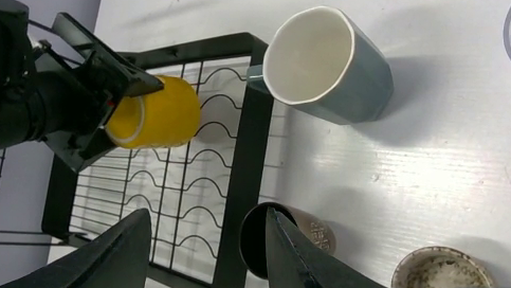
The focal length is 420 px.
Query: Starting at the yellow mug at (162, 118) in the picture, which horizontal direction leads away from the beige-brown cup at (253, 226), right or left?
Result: Left.
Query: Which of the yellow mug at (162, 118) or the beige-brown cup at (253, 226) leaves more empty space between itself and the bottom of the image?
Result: The yellow mug.
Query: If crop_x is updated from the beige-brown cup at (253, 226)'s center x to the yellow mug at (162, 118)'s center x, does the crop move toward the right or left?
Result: Left.
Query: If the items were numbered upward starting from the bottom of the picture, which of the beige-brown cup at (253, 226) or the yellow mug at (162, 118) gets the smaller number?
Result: The beige-brown cup.
